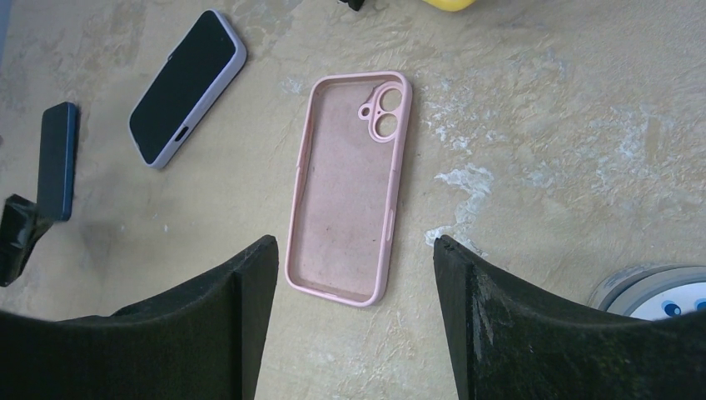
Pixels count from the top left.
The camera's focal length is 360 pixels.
the pink case at column 345, row 167 overall length - 15.4 centimetres.
